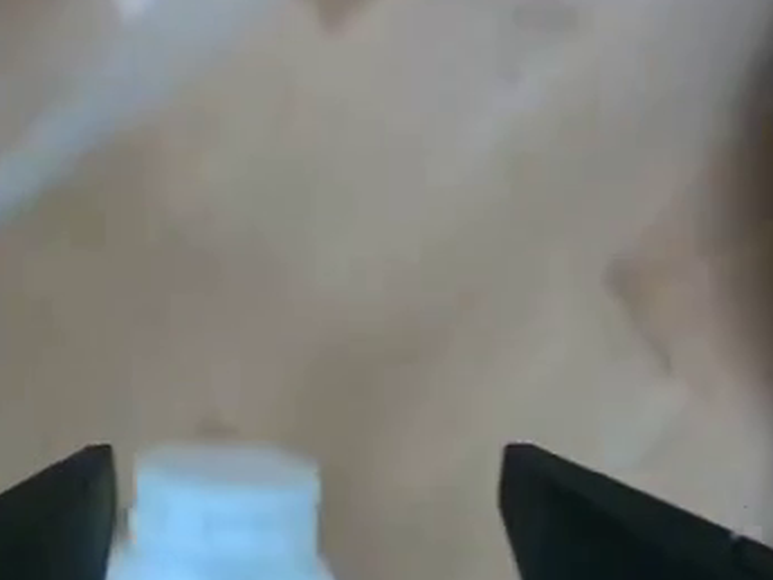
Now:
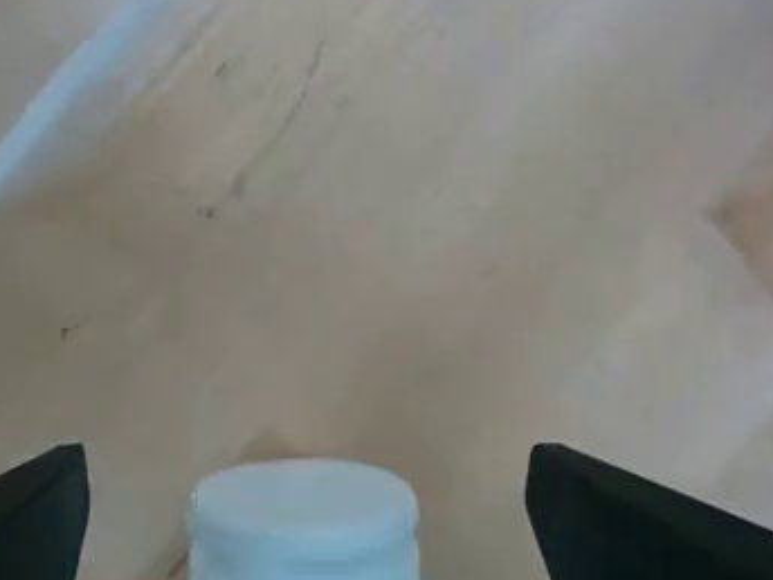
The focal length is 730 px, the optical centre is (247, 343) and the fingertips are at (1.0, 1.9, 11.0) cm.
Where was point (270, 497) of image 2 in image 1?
[205, 473]
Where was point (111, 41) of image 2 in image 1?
[126, 78]
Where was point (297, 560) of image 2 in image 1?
[216, 520]
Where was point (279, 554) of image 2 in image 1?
[203, 513]
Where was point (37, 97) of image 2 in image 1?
[53, 120]
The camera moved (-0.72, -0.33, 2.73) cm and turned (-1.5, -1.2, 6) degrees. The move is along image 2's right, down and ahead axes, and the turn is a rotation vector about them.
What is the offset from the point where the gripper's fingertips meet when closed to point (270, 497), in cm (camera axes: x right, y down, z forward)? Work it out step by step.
In image 1: (205, 473)
Lens distortion: small
With the camera's turn undone = (205, 473) rotated by (1.5, 1.2, -6) degrees = (233, 456)
Parallax in y = 456 - 497 = -41 px
Pixels from centre = 456 - 343 = 113 px
Depth = (focal length · move down - pixels from centre · move ahead) / parallax = (730 · (-0.33) - 113 · 2.73) / (-41) = (-240.9 - 308.49) / (-41) = -549.39 / (-41) = 13.4 cm
Right of the camera = (x - centre x) · depth / focal length = (270 - 247) · 13.4 / 730 = 0.4 cm
Down from the camera = (y - centre y) · depth / focal length = (497 - 343) · 13.4 / 730 = 2.8 cm
From the fingertips = (right, down, depth) - fingertips = (0.4, 2.8, 13.4) - (1.0, 1.9, 11.0) = (-0.6, 0.9, 2.4) cm
Between the fingers? no
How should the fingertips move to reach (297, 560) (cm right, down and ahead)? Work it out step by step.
In image 1: (216, 520)
Lens distortion: small
With the camera's turn undone = (216, 520) rotated by (1.5, 1.2, -6) degrees = (249, 501)
Parallax in y = 501 - 560 = -59 px
Pixels from centre = 501 - 343 = 158 px
Depth = (focal length · move down - pixels from centre · move ahead) / parallax = (730 · (-0.33) - 158 · 2.73) / (-59) = (-240.9 - 431.34) / (-59) = -672.24 / (-59) = 11.4 cm
Right of the camera = (x - centre x) · depth / focal length = (297 - 247) · 11.4 / 730 = 0.8 cm
Down from the camera = (y - centre y) · depth / focal length = (560 - 343) · 11.4 / 730 = 3.4 cm
From the fingertips = (right, down, depth) - fingertips = (0.8, 3.4, 11.4) - (1.0, 1.9, 11.0) = (-0.2, 1.5, 0.4) cm
Between the fingers? maybe
